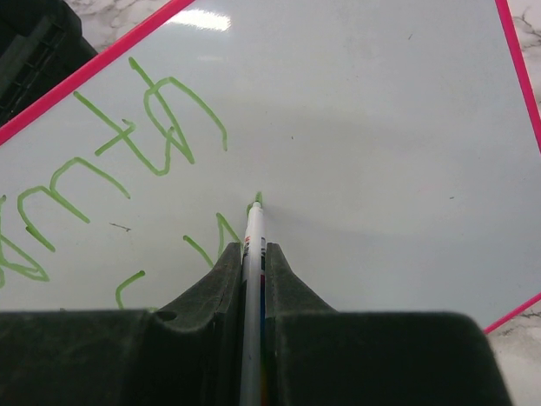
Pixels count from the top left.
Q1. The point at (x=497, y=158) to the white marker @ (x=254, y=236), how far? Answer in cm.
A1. ~15.8cm

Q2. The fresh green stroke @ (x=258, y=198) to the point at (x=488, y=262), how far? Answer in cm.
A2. ~16.7cm

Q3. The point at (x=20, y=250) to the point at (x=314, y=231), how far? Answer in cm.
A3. ~15.6cm

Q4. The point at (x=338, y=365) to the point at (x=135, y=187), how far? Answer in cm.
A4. ~16.1cm

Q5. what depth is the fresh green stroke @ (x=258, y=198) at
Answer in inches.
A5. ~7.3in

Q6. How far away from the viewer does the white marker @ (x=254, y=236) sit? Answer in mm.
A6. ~152mm

